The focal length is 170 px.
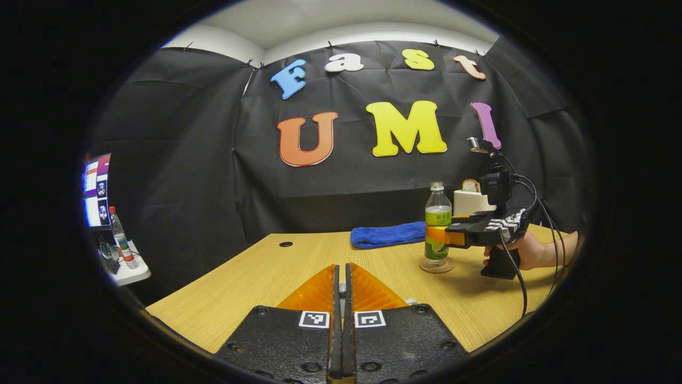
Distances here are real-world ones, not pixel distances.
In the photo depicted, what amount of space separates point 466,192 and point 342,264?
1.683ft

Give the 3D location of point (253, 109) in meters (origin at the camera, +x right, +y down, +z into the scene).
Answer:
(-0.510, -0.566, 0.780)

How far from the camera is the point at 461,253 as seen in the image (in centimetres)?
34.8

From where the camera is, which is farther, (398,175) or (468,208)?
(398,175)

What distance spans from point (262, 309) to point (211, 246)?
2.723 feet

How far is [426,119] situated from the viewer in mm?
619

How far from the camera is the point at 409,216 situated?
2.201 feet

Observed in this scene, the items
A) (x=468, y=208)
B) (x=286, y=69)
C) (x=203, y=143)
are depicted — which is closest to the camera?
(x=468, y=208)

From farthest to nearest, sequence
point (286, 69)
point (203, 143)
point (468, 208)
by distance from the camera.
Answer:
point (286, 69) > point (203, 143) > point (468, 208)

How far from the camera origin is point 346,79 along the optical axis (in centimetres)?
70.1

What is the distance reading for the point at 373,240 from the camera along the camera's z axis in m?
0.519

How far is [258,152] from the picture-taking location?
769 millimetres

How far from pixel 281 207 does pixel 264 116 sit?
57.5 centimetres

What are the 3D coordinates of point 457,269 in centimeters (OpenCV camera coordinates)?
(26.7, 19.2, 28.5)

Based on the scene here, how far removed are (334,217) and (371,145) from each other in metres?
0.385

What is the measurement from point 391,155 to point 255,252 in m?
0.676

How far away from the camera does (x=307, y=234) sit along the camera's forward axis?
0.717m

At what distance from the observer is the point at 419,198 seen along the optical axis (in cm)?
65.4

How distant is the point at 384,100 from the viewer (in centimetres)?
66.0

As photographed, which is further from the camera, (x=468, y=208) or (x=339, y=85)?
(x=339, y=85)

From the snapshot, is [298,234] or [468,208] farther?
[298,234]

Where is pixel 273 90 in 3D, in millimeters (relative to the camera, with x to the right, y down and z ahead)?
(-402, -704, 783)

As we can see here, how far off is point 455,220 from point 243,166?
0.923 meters
